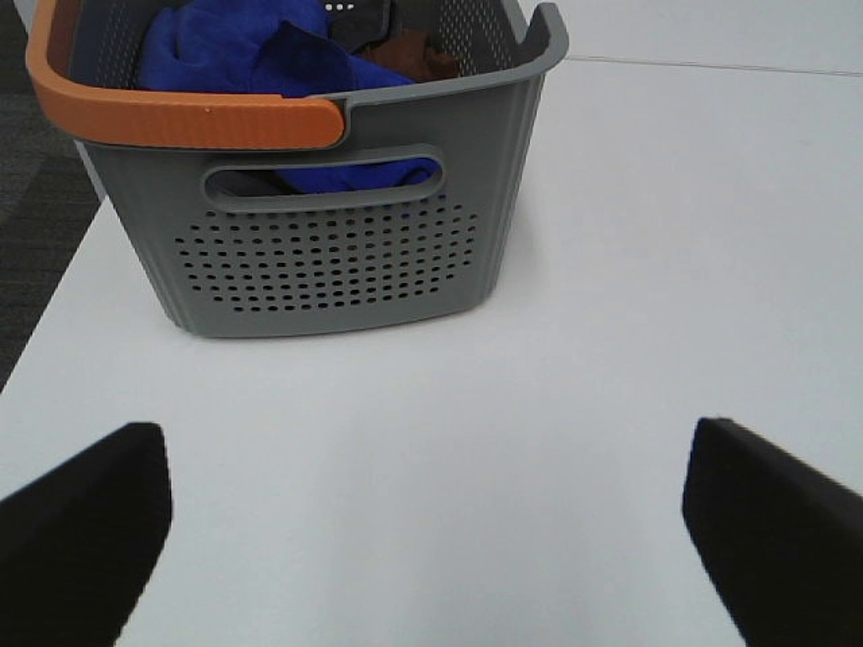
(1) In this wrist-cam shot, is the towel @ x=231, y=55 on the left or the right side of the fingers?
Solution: left
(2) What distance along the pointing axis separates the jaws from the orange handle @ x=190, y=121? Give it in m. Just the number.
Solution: 0.203
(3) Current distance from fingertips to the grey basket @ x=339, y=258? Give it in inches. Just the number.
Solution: 10.9
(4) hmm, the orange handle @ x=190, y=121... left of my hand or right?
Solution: left
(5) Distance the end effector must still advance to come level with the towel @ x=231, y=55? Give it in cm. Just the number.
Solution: 42.1
